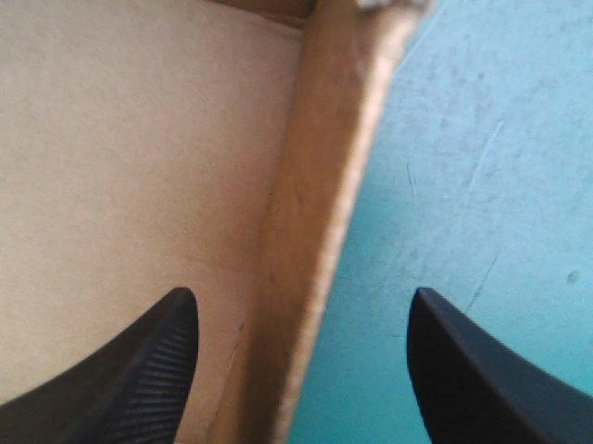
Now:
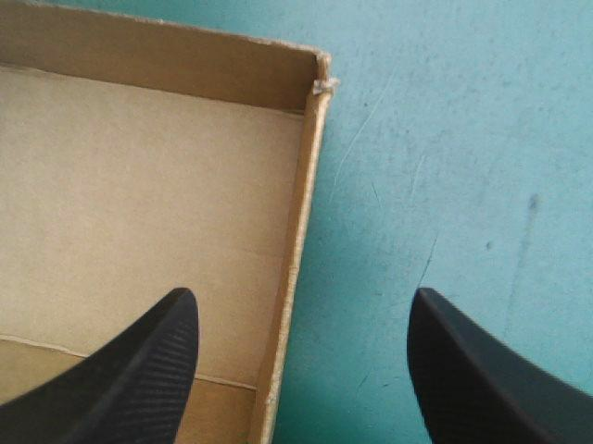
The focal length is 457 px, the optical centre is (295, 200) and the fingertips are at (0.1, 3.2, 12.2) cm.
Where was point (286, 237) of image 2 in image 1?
[260, 243]
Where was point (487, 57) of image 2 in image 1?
out of view
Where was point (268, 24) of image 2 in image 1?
out of view
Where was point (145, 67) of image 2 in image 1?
out of view
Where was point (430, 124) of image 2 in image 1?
[522, 66]
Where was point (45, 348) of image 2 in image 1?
out of view
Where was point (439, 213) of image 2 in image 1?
[508, 221]
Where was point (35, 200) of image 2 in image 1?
out of view
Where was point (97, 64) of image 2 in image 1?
out of view
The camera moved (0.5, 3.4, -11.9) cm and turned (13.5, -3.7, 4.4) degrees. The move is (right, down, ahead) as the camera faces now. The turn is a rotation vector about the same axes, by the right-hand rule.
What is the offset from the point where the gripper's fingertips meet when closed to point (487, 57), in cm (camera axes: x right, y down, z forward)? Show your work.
In image 1: out of view, so can't triangulate
Depth by eye ≈ 28.6 cm
Right of the camera = (x − centre x) × depth / focal length = (487 − 295) × 28.6 / 457 = 12.0 cm
Down from the camera = (y − centre y) × depth / focal length = (57 − 200) × 28.6 / 457 = -8.9 cm
Offset = (right, down, depth) − fingertips = (12.0, -8.9, 28.6) − (0.1, 3.2, 12.2) = (11.9, -12.1, 16.4) cm
Would closing now pinch that exact spot? no
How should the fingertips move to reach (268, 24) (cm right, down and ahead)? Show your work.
In image 1: out of view, so can't triangulate
Depth by eye ≈ 29.3 cm
Right of the camera = (x − centre x) × depth / focal length = (268 − 295) × 29.3 / 457 = -1.7 cm
Down from the camera = (y − centre y) × depth / focal length = (24 − 200) × 29.3 / 457 = -11.3 cm
Offset = (right, down, depth) − fingertips = (-1.7, -11.3, 29.3) − (0.1, 3.2, 12.2) = (-1.8, -14.5, 17.1) cm
Would closing now pinch that exact spot? no
